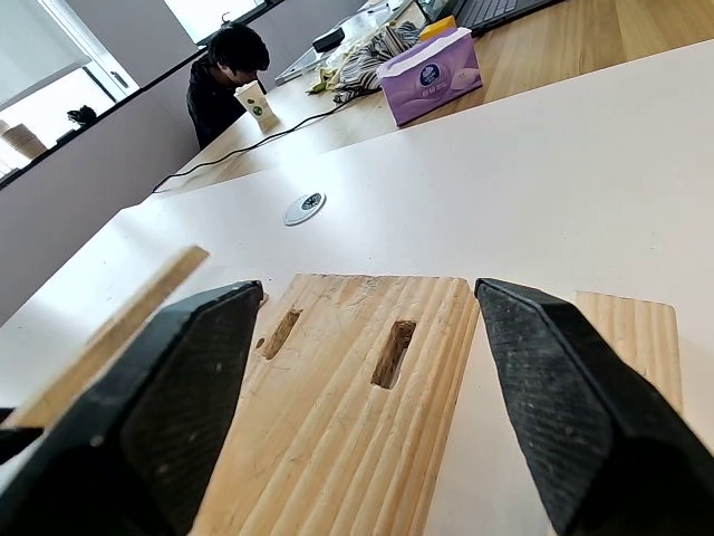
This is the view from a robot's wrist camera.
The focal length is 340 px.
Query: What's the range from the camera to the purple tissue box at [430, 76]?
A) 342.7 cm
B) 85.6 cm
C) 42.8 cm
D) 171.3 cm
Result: C)
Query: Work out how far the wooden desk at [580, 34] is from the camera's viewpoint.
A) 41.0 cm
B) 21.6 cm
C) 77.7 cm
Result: A)
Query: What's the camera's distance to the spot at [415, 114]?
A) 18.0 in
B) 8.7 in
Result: A)
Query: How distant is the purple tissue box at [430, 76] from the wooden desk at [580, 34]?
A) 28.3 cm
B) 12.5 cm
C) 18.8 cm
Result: C)
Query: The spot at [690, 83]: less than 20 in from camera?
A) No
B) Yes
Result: B)
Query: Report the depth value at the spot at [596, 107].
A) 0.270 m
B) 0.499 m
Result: A)
